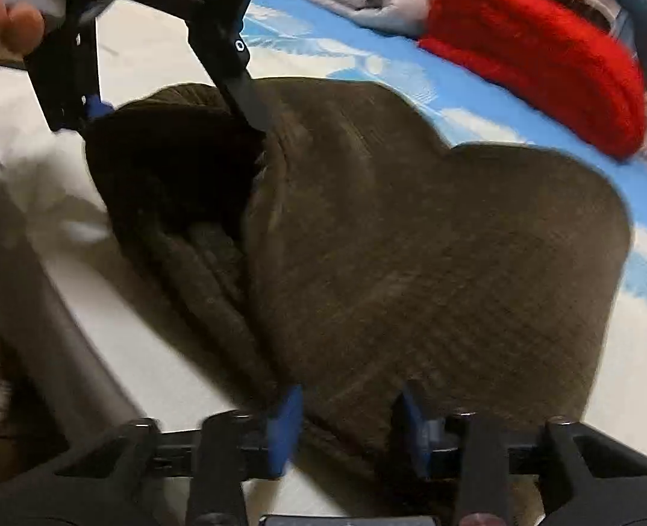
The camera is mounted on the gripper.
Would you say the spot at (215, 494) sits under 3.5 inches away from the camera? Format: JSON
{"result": true}
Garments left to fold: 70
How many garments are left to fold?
There are 70 garments left to fold.
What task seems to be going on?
A piece of dark brown fabric is being handled, perhaps to fold or straighten it.
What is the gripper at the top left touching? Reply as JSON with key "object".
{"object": "dark brown fabric"}
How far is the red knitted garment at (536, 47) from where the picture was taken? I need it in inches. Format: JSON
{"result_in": 34.5}
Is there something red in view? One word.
Yes
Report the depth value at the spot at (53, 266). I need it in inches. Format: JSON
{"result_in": 9.2}
